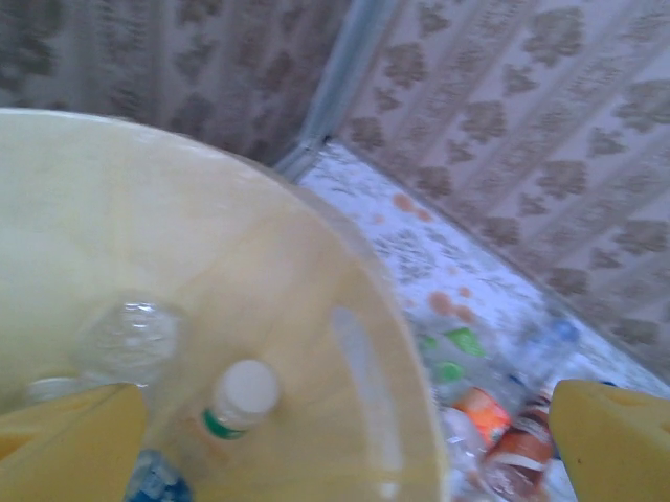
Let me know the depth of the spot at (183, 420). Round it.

The depth is 29 cm.

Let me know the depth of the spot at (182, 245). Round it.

The depth is 24 cm.

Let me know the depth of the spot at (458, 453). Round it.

The depth is 44 cm.

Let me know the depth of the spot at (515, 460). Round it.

The depth is 43 cm.

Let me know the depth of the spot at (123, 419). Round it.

The depth is 9 cm.

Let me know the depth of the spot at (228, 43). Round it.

The depth is 35 cm.

